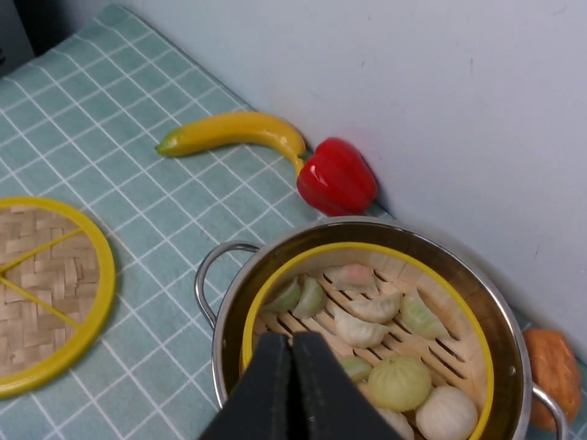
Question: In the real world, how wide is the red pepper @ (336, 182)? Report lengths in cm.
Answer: About 8.3 centimetres

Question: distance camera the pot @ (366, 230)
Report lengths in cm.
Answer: About 53.9 centimetres

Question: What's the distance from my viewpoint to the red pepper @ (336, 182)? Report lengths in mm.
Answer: About 584 millimetres

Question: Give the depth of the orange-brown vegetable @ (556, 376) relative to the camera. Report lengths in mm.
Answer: About 486 millimetres

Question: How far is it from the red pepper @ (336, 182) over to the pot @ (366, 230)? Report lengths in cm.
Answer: About 7.2 centimetres

